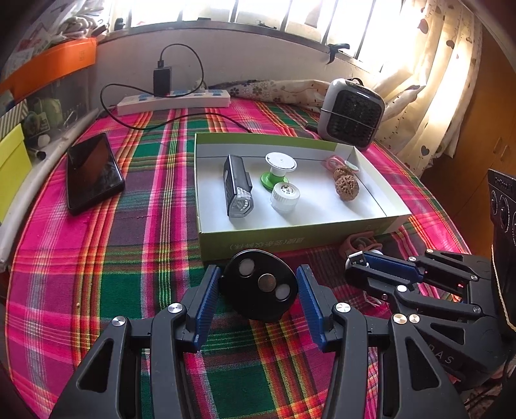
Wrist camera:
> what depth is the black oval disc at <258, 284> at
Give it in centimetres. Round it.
about 11 centimetres
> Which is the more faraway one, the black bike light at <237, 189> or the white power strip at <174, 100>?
the white power strip
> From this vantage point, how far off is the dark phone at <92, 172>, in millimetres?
about 173 millimetres
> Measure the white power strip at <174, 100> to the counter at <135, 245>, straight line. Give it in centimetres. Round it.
about 34 centimetres
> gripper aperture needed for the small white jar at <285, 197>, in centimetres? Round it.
about 3 centimetres
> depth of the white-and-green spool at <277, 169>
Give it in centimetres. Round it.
about 20 centimetres
